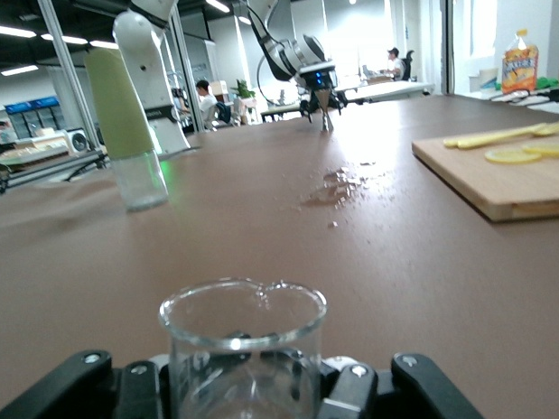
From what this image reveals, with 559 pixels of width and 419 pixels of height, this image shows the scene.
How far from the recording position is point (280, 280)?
0.28 meters

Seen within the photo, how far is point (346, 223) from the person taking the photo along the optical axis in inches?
14.23

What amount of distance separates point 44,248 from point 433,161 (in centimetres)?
51.9

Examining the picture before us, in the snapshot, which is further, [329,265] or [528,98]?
[528,98]

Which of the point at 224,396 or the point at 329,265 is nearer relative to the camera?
the point at 224,396

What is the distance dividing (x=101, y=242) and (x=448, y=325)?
1.292ft

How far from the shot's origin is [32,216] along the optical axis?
0.62 m

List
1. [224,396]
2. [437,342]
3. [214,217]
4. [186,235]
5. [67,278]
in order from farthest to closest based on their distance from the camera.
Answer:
[214,217]
[186,235]
[67,278]
[437,342]
[224,396]

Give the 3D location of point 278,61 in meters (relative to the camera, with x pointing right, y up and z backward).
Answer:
(-0.003, 0.486, -1.147)

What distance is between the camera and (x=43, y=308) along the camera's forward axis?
29.7cm

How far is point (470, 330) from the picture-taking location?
0.623 ft

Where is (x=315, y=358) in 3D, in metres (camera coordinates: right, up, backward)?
(0.011, -0.047, -0.110)

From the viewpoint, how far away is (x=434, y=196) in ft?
1.28

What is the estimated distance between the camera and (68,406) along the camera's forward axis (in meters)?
0.10

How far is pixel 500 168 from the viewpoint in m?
0.39

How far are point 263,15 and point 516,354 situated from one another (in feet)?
3.78

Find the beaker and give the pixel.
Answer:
(243,353)

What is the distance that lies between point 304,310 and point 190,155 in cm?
93.6
